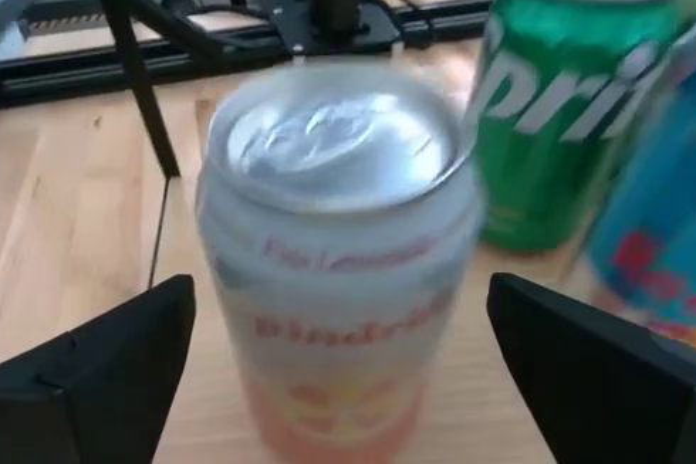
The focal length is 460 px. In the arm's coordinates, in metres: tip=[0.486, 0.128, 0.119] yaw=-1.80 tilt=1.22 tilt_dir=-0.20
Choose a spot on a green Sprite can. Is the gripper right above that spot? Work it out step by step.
Green Sprite can: pixel (570, 101)
Spot straight below the gripper: (348, 290)
Gap right in the picture ≈ 0.084 m
Gap up in the picture ≈ 0.078 m
Picture right, in the arm's axes = (cos(yaw), sin(yaw)) = (cos(-1.80), sin(-1.80)) = (-0.227, -0.974)
Picture up, in the arm's axes = (-sin(yaw), cos(yaw)) = (0.974, -0.227)
Move = gap right · picture right + gap up · picture up = 0.084 · (-0.227, -0.974) + 0.078 · (0.974, -0.227) = (0.057, -0.100) m
New position = tip + move = (0.486, 0.128) + (0.057, -0.100) = (0.543, 0.028) m
Length of the move = √(0.057² + (-0.100)²) = 0.115 m
Lined up (within 0.02 m)? 0.115 ≥ 0.02, so no
